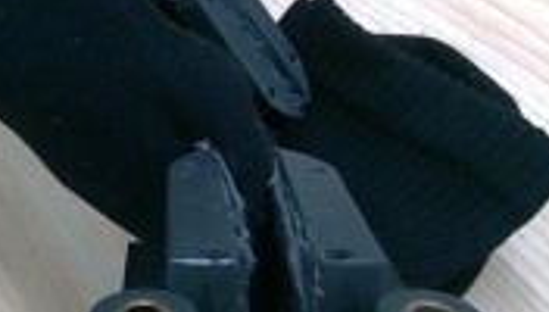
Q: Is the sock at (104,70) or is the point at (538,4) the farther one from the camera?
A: The point at (538,4)
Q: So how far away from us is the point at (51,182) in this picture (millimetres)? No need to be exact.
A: 179 mm
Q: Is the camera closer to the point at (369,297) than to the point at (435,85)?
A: Yes
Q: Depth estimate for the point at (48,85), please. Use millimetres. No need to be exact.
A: 90 mm
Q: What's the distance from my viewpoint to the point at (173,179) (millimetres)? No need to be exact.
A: 92 mm
